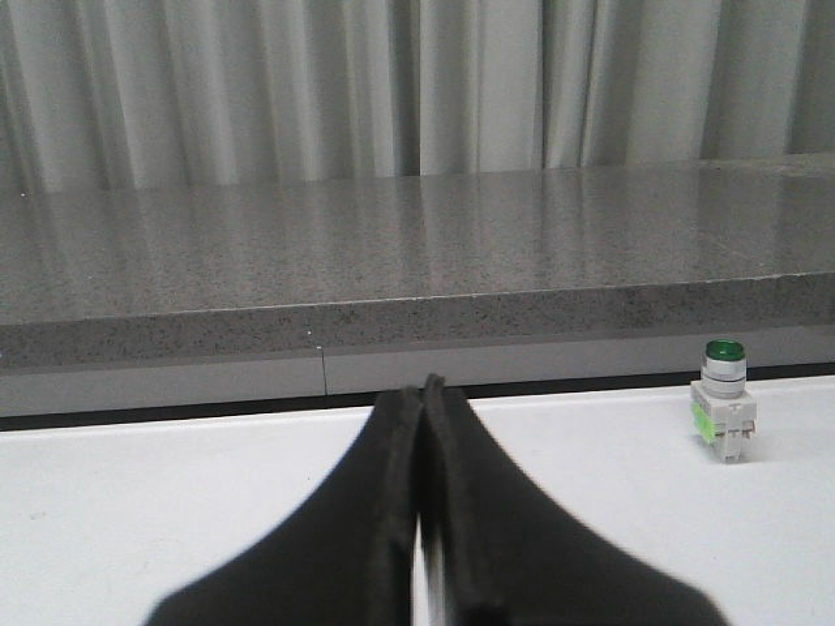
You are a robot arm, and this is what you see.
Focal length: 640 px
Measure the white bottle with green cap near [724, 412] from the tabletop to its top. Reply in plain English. Its top is 80 mm up.
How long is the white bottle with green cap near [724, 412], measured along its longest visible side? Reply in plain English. Roughly 83 mm at its longest.
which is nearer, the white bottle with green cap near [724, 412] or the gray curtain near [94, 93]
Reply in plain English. The white bottle with green cap, by the look of it.
